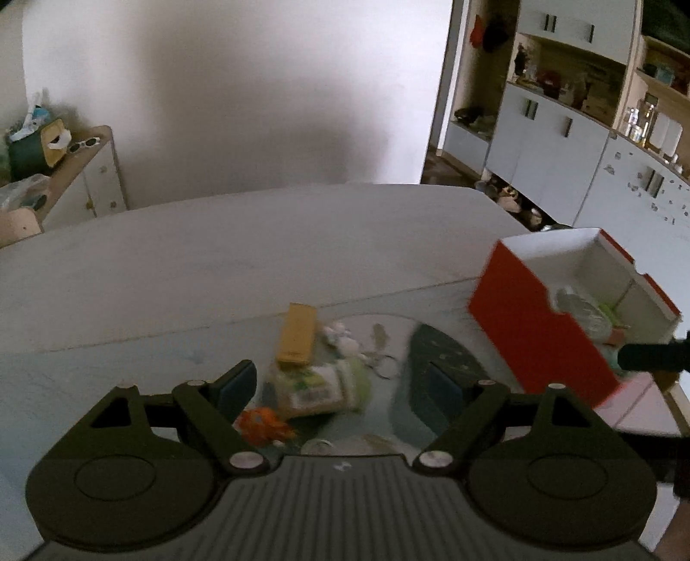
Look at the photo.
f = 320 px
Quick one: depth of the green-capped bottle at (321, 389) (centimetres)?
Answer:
25.1 cm.
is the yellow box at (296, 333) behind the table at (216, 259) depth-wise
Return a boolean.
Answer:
False
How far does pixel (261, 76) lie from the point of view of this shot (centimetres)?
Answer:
89.6 cm.
